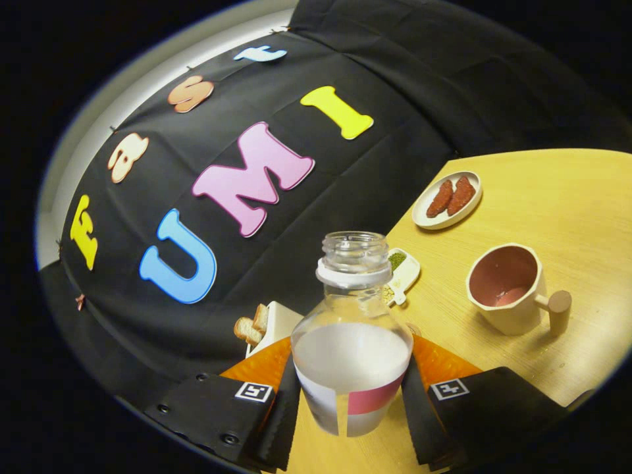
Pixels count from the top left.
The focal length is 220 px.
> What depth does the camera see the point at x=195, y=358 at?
Somewhere near 0.646m.
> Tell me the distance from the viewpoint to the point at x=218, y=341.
That's 0.663m.
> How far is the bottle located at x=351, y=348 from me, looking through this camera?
About 0.079m.
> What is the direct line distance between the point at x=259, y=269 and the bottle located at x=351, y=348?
Best guess: 0.636m.
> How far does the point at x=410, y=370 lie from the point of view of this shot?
Its depth is about 0.079m.
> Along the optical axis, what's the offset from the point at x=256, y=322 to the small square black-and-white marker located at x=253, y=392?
-0.326m.
